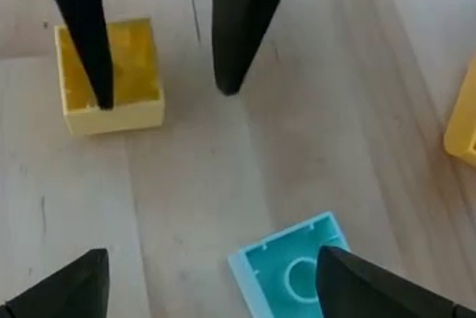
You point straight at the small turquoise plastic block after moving 0.024 metres right and 0.015 metres down.
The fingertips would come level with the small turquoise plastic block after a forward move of 0.018 metres.
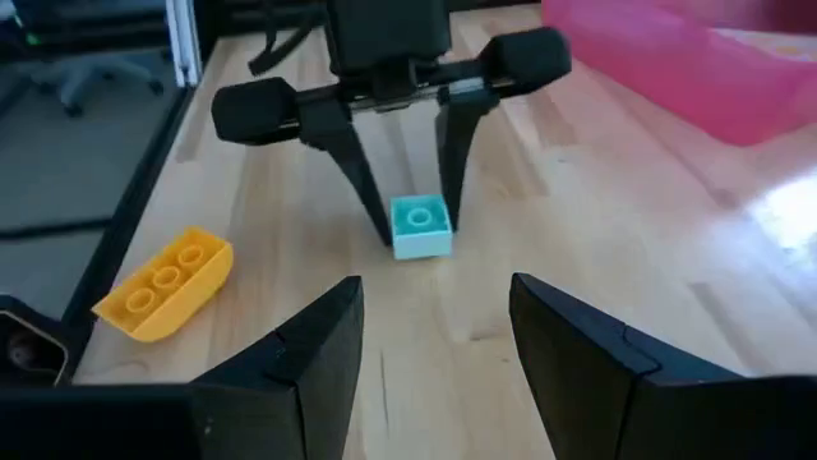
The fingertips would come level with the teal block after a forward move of 0.118 metres.
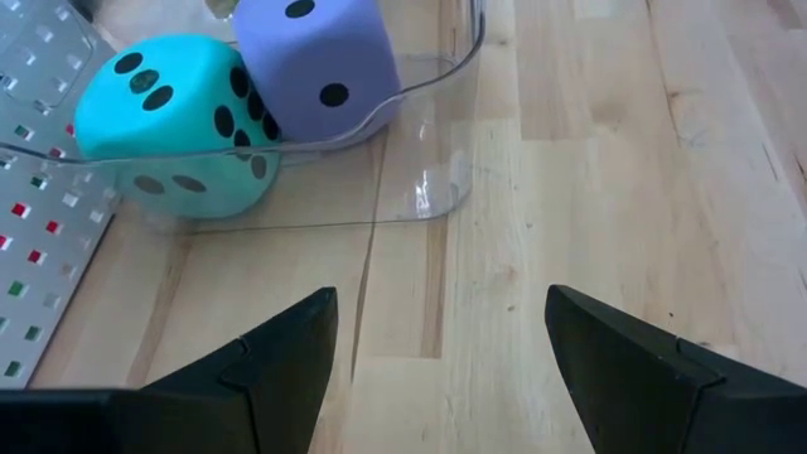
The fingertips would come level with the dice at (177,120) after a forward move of 0.109 metres.
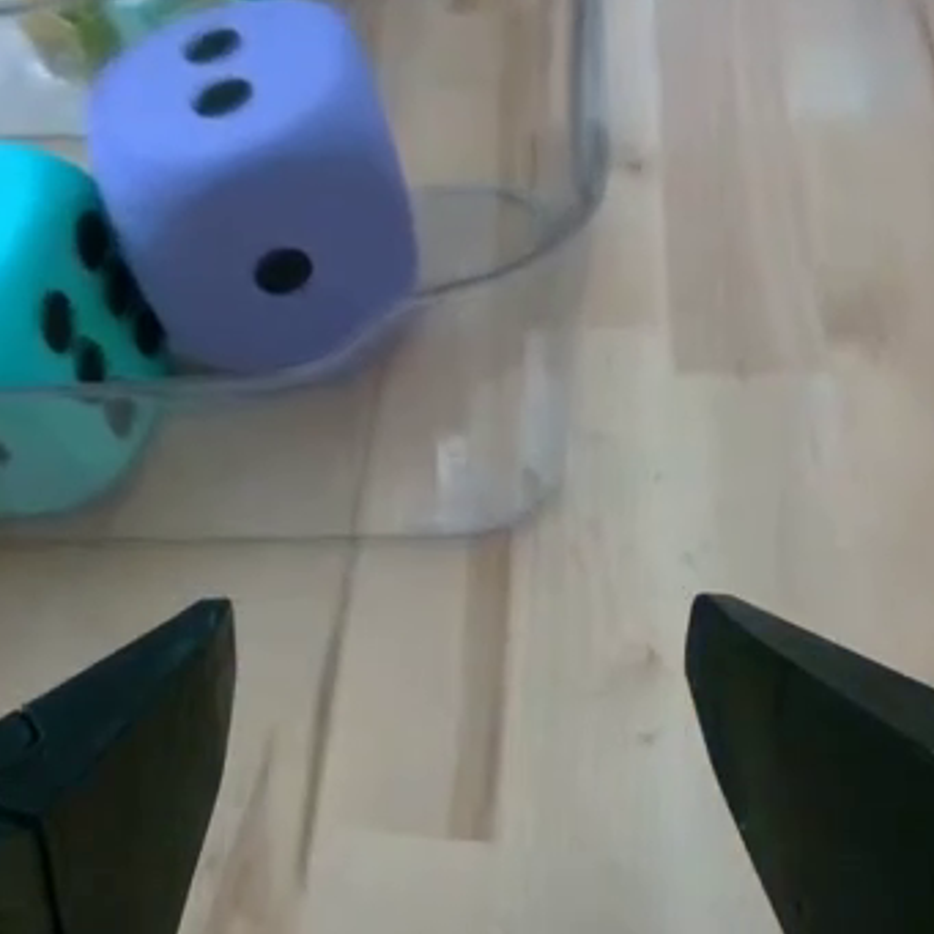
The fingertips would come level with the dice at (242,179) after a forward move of 0.143 metres.
